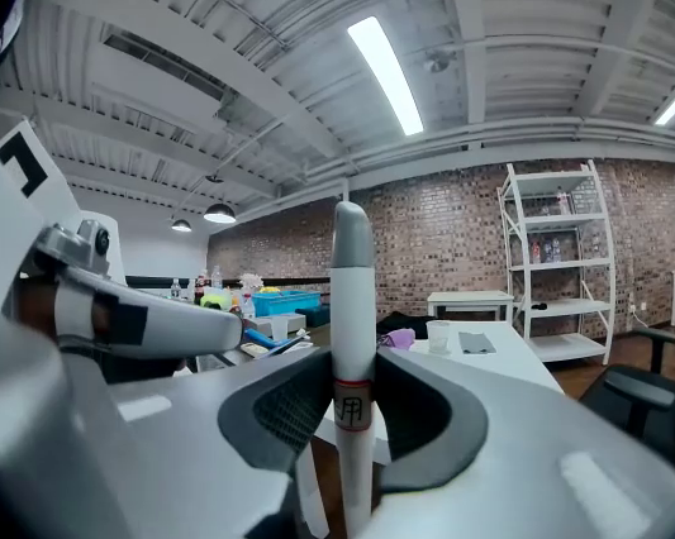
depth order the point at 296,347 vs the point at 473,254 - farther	the point at 473,254
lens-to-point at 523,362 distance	13.0 inches
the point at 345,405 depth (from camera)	3.5 inches
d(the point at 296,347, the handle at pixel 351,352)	22.7 inches
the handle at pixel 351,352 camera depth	3.4 inches
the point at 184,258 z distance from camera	167.5 inches
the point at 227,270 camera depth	183.7 inches
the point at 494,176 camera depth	69.1 inches
